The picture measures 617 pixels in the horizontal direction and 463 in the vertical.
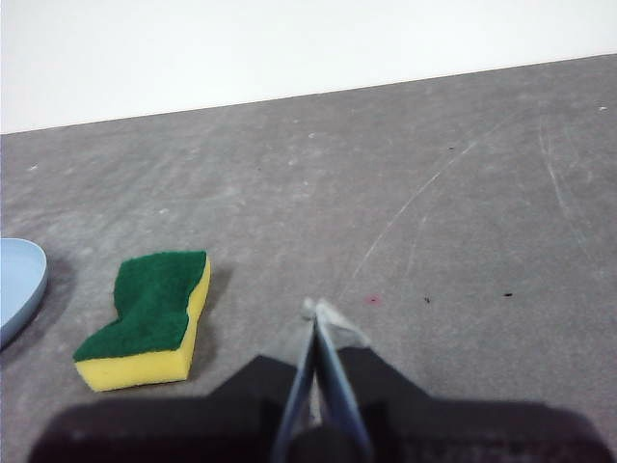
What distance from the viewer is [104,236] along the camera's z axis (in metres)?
0.45

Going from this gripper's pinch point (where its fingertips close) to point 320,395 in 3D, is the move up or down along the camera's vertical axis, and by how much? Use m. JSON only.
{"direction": "down", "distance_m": 0.019}

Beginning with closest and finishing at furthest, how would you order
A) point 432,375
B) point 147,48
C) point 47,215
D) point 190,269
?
point 432,375 → point 190,269 → point 47,215 → point 147,48

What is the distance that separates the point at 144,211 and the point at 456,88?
0.49 meters

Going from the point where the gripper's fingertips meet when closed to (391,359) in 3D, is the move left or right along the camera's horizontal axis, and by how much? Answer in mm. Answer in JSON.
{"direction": "right", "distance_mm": 46}

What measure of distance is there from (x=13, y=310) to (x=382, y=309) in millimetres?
294

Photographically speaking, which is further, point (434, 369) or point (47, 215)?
point (47, 215)

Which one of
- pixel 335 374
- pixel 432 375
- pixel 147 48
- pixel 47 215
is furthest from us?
pixel 147 48

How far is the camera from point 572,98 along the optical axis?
0.56 meters

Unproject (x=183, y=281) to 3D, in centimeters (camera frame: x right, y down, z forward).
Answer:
(-9.7, 3.7, 31.8)

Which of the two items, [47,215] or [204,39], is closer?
[47,215]

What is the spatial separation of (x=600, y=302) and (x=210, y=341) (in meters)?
0.26

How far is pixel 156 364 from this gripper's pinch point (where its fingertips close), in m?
0.17

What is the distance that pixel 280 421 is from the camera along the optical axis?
0.07m

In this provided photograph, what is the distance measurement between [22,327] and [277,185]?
0.877 ft

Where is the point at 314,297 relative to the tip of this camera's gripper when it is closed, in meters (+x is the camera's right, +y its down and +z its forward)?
(-0.001, 0.024, 0.188)

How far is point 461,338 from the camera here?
0.891 ft

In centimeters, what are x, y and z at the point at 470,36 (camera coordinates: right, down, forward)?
(24.8, -31.1, 70.0)

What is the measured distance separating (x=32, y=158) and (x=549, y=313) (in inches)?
29.63

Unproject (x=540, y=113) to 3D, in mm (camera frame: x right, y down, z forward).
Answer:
(277, -145, 541)

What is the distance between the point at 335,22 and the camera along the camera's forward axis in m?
0.70

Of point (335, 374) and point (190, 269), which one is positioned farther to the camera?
point (190, 269)

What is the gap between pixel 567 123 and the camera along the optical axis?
0.51m

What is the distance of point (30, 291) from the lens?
1.193ft

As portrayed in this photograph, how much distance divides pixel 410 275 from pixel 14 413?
0.28 meters

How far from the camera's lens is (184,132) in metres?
0.69

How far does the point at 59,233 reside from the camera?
0.47 metres
